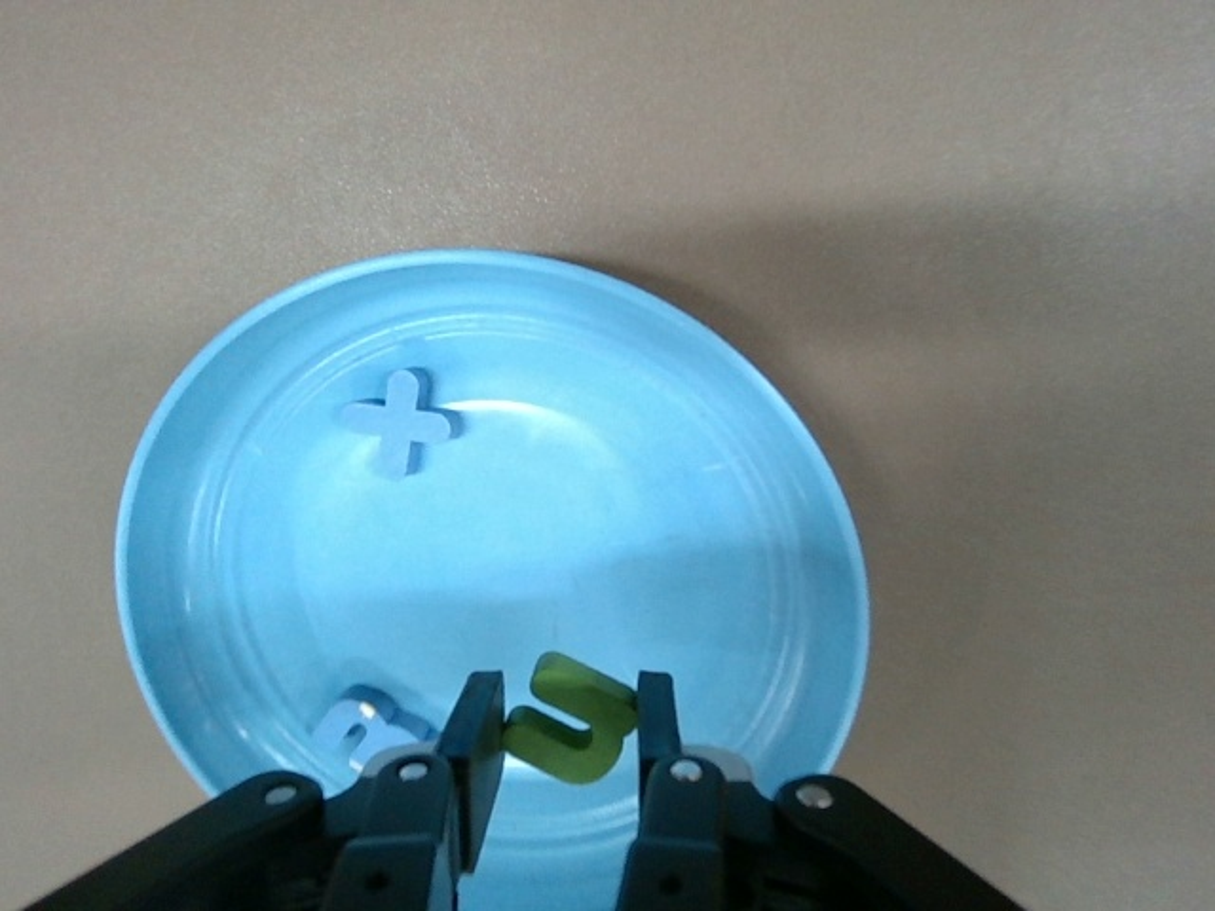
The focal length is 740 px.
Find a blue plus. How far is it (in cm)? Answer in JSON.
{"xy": [393, 418], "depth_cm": 19.4}
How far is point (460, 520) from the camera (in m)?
0.207
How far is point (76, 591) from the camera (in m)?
0.228
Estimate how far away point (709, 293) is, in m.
0.190
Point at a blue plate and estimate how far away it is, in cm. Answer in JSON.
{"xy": [441, 465], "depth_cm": 20.3}
